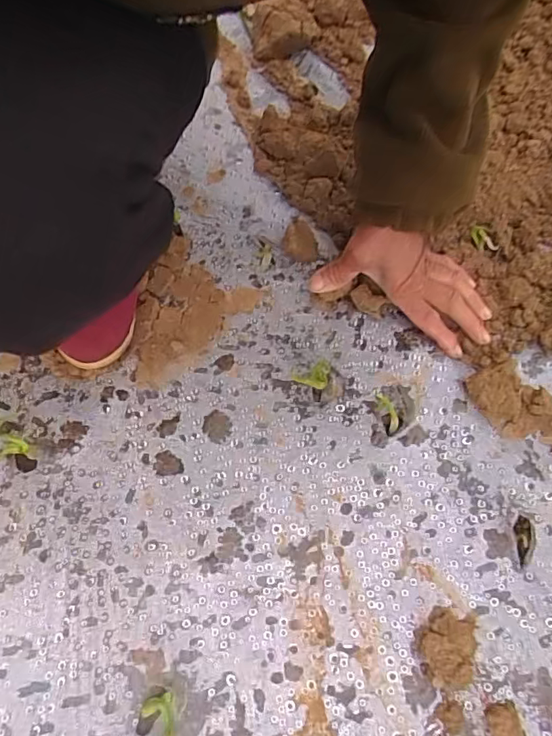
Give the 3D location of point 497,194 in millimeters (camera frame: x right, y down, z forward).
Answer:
(231, -181, 544)

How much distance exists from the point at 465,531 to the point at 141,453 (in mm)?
255

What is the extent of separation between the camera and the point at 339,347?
0.46 m

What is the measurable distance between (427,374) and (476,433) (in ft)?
0.20

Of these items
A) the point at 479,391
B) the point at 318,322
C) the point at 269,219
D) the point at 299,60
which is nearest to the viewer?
the point at 479,391

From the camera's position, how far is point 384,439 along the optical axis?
1.352ft

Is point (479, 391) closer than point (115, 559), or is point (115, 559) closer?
point (115, 559)

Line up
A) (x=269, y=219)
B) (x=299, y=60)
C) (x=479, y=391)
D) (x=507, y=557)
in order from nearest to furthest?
(x=507, y=557)
(x=479, y=391)
(x=269, y=219)
(x=299, y=60)

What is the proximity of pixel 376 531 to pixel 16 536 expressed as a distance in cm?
26.9

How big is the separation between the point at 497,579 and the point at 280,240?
13.63 inches

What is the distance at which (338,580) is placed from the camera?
37.5cm

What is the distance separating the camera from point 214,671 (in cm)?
34.9

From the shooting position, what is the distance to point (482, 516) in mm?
385

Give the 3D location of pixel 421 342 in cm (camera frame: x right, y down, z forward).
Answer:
(12.5, -2.2, 45.0)

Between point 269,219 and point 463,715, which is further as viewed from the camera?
point 269,219

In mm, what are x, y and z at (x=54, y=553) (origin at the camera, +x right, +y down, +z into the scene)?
(-162, 136, 382)

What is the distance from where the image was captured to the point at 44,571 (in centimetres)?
37.8

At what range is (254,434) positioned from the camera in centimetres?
42.4

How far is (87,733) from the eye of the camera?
0.33m

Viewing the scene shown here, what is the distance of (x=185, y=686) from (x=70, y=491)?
162 millimetres

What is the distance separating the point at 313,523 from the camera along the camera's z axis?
1.284 ft

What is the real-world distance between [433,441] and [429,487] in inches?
1.43

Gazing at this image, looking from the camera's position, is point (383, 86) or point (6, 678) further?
point (383, 86)
